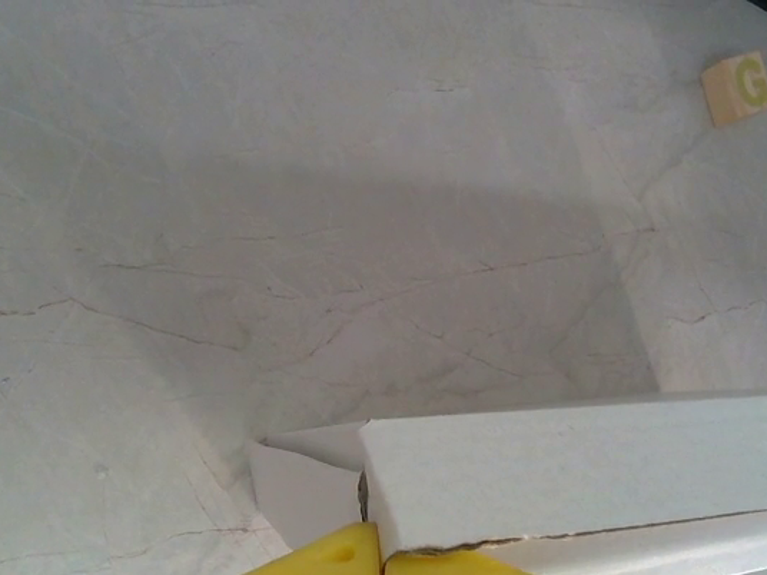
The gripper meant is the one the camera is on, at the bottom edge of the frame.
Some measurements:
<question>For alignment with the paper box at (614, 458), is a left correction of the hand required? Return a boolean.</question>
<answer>False</answer>
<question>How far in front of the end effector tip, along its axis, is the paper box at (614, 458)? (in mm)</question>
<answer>14</answer>
